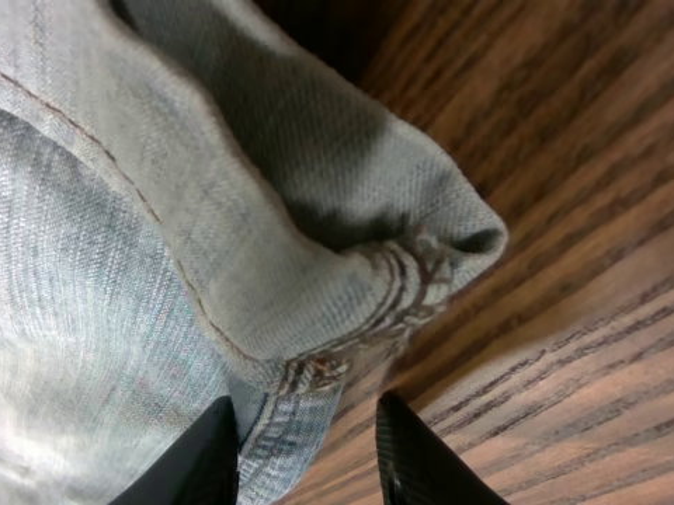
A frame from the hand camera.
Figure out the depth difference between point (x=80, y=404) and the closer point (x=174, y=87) 2.4 in
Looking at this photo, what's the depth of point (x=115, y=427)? 4.9 in
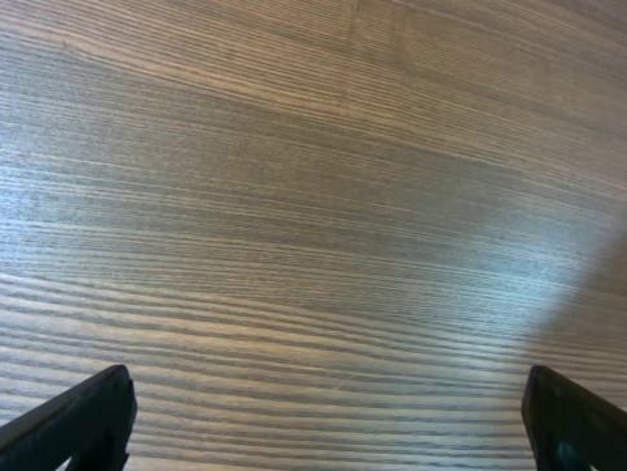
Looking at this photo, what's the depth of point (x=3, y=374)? 8.4 in
